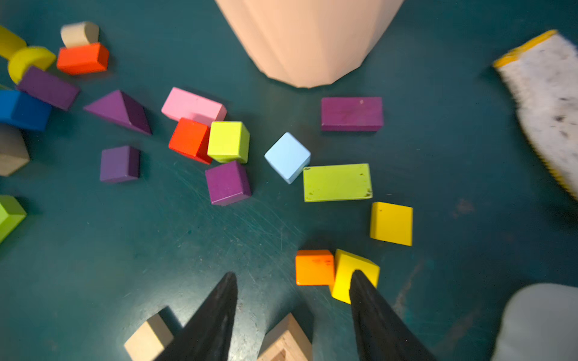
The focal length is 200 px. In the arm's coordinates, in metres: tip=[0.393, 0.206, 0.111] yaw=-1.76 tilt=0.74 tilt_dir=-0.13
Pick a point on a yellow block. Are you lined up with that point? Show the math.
Yellow block: at (346, 269)
Where the gripper would land, going straight down: (294, 264)
Offset right in the picture ≈ 0.039 m
Offset up in the picture ≈ -0.004 m
Picture right, in the arm's axes = (cos(yaw), sin(yaw)) = (cos(-1.76), sin(-1.76)) = (-0.188, -0.982)
Picture up, in the arm's axes = (-sin(yaw), cos(yaw)) = (0.982, -0.188)
Move = offset right · picture right + offset up · picture up = 0.039 · (-0.188, -0.982) + (-0.004) · (0.982, -0.188) = (-0.011, -0.038) m
Goal = tip + move = (0.393, 0.206) + (-0.011, -0.038) = (0.382, 0.168) m
Distance to move = √((-0.011)² + (-0.038)²) = 0.040 m
Lined up (within 0.02 m)? 0.040 ≥ 0.02, so no
